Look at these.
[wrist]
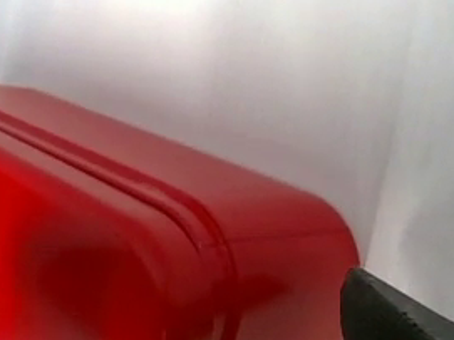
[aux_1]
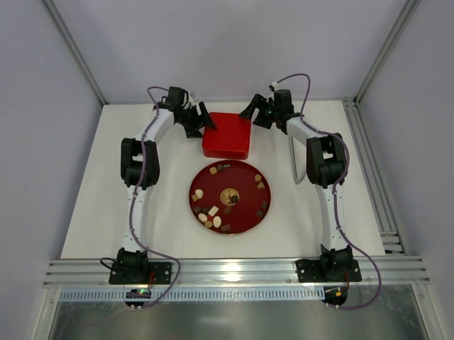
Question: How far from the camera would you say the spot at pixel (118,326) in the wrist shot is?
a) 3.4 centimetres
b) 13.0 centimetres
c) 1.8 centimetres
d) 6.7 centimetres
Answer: b)

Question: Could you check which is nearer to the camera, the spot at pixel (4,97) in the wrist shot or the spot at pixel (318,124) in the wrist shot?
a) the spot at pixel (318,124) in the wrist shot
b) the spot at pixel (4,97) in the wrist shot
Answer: a)

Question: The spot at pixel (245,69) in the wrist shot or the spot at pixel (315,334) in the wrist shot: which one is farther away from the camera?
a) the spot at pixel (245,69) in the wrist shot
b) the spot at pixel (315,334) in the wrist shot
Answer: a)

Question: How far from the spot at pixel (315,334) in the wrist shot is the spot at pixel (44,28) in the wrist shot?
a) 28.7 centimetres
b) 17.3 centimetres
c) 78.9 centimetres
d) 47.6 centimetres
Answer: b)

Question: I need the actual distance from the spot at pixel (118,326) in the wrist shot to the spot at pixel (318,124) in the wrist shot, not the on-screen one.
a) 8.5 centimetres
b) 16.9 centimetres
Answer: a)

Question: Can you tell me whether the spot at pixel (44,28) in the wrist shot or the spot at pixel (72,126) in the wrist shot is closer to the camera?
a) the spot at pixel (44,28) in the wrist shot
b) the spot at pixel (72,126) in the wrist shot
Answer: b)

